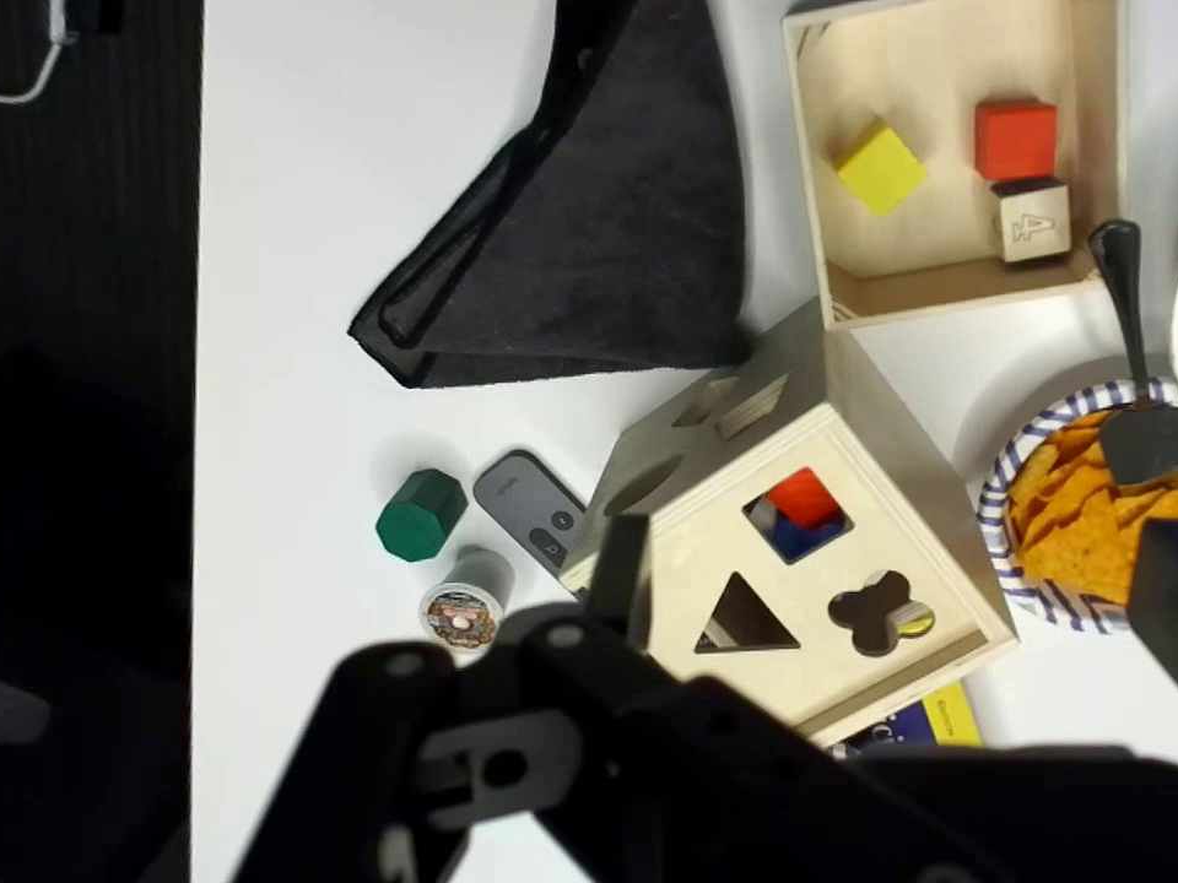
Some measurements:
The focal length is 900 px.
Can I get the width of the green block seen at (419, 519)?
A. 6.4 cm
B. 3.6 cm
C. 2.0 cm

B

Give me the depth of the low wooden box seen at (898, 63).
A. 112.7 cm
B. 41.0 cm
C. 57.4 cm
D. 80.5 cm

B

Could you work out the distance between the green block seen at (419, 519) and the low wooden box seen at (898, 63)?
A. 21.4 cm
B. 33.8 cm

B

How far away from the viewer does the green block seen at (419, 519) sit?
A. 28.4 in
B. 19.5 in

B

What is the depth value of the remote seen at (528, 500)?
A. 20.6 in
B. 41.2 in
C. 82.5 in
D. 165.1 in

A

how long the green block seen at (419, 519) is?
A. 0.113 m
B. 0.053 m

B

